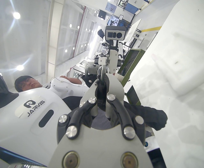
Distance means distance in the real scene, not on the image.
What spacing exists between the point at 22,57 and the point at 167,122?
4744 mm

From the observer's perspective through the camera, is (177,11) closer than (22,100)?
No

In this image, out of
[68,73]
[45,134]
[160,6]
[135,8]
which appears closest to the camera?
[45,134]

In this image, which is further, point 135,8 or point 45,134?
point 135,8

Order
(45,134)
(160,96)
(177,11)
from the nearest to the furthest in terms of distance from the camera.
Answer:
(45,134)
(160,96)
(177,11)

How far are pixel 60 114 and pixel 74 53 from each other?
6161mm

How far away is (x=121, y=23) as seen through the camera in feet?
13.54

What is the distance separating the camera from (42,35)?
3411 mm

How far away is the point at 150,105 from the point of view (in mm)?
345

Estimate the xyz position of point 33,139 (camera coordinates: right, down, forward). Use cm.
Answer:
(-21.2, 18.3, 21.7)

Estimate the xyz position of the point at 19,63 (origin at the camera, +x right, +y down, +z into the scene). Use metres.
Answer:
(-3.550, -0.770, 3.065)

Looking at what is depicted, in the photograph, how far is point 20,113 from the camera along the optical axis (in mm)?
229

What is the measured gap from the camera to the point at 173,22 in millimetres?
380

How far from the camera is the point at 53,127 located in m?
0.28

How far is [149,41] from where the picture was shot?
194.8cm

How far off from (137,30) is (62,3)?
3.51m

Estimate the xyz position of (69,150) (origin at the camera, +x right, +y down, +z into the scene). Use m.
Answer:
(-0.021, 0.047, 0.049)

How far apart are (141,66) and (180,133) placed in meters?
0.42

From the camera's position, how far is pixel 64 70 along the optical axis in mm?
5300

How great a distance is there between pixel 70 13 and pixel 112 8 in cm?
233.8

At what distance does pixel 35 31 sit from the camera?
3.05 m

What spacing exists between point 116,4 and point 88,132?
6.03m

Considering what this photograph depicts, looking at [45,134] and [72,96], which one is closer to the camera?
[45,134]
